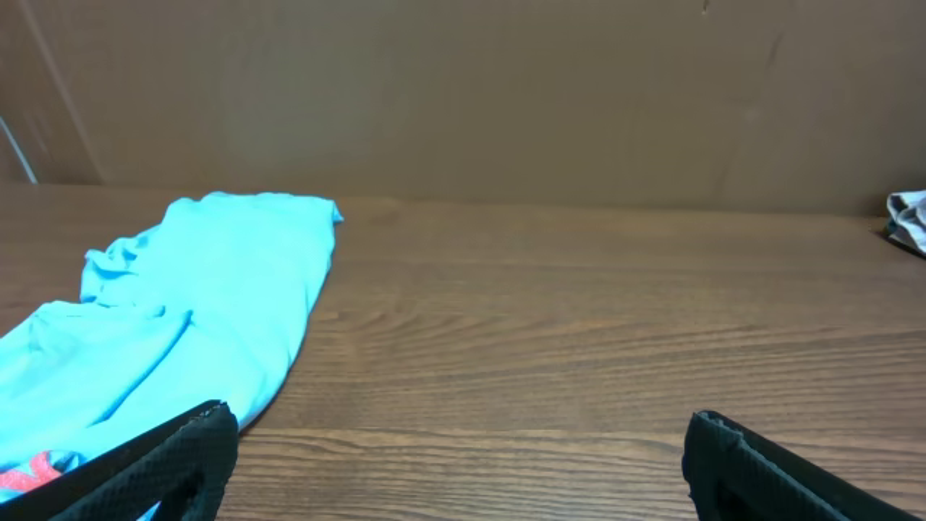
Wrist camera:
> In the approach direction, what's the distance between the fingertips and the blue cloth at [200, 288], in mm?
Roughly 270 millimeters ahead of the tips.
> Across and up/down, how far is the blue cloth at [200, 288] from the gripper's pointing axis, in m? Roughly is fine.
Go 0.22 meters to the left and 0.12 meters down.
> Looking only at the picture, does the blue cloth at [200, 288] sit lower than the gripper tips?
No.
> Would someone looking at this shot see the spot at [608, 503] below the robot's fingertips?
Yes.
